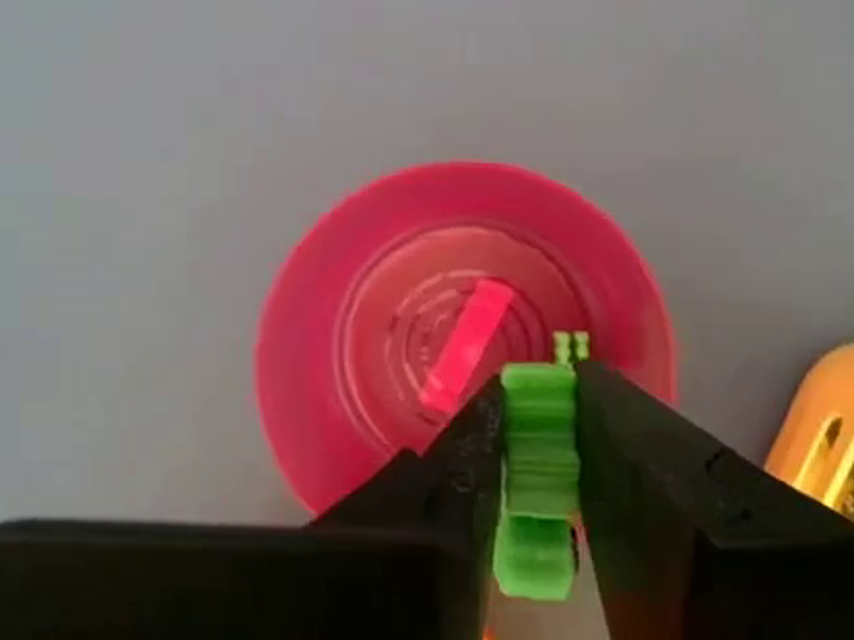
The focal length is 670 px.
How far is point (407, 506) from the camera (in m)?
0.061
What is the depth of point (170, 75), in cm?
23.1
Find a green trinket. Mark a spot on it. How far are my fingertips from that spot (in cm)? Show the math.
Where the fingertips would meet: at (517, 394), depth ≈ 11.0 cm
Green trinket: at (537, 473), depth ≈ 9.7 cm
Forward = object depth − fingertip depth = 9.7 − 11.0 = -1.3 cm
Right of the fingertips ≈ 0.2 cm
Down from the fingertips ≈ 0.9 cm
Distance = √(forward² + right² + down²) = √((-1.3)² + 0.2² + 0.9²) = 1.6 cm
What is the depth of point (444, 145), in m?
0.228
